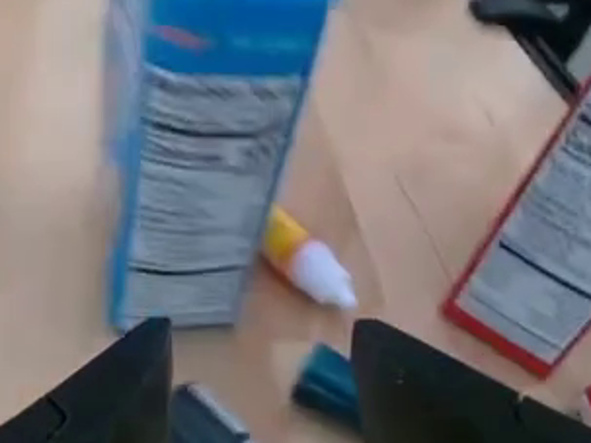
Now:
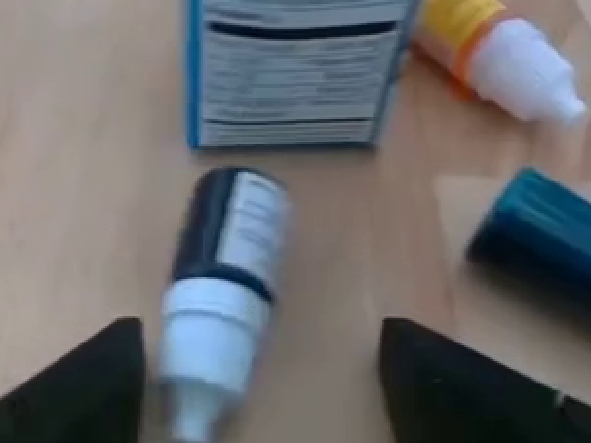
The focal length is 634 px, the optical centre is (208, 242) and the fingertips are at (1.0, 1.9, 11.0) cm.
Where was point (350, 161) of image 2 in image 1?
[218, 335]
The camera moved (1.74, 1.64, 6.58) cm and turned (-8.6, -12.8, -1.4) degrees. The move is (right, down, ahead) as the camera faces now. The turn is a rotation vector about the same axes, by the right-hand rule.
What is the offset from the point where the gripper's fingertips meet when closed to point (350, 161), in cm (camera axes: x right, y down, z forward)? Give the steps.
In image 1: (218, 335)
Lens distortion: small
Corrected for the turn = (218, 335) rotated by (8.6, 12.8, 1.4) degrees = (361, 242)
Shift in y = 242 - 161 = 81 px
Pixels from centre = 242 - 242 = 0 px
Depth = (focal length × move down - pixels from centre × move ahead) / shift = (634 × 1.64 - 0 × 6.58) / 81 = (1039.76 - 0) / 81 = 1039.76 / 81 = 12.8 cm
Right of the camera = (x - centre x) × depth / focal length = (350 - 208) × 12.8 / 634 = 2.9 cm
Down from the camera = (y - centre y) × depth / focal length = (161 - 242) × 12.8 / 634 = -1.6 cm
From the fingertips = (right, down, depth) - fingertips = (2.9, -1.6, 12.8) - (1.0, 1.9, 11.0) = (1.9, -3.5, 1.8) cm
Between the fingers? no
